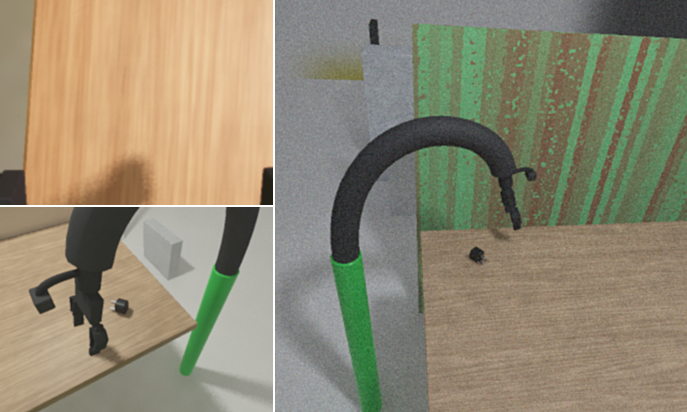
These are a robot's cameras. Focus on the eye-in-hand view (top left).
Checking: how far is the spot at (84, 23) from my camera right now in centimeters? Leave out the unit. 22.8
Check: the spot at (85, 192) nearer than 50cm to camera? yes
How far back from the lens is the spot at (227, 124) in centimeters? Leave out the unit. 23.3
Can you measure the spot at (210, 75) to the spot at (85, 192) in centimeters? Leave out the unit. 9.2
Between the spot at (84, 23) and the spot at (227, 124), what's the distance in centimeters? Leave out the unit. 9.4
